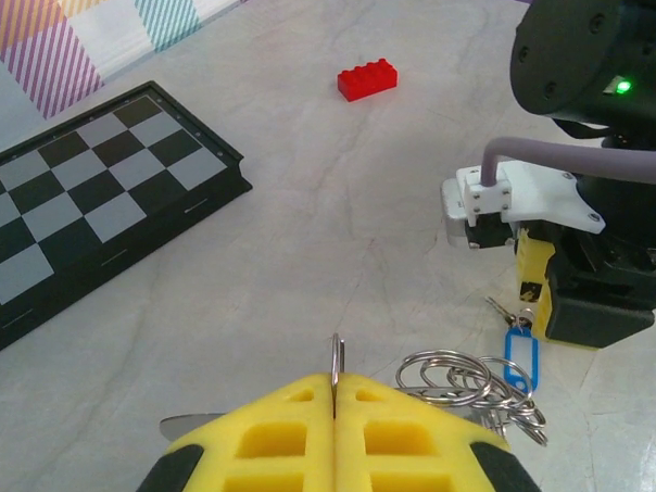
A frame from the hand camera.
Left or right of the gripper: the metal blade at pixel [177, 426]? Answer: left
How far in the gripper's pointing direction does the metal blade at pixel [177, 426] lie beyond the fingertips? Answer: 0.135 meters
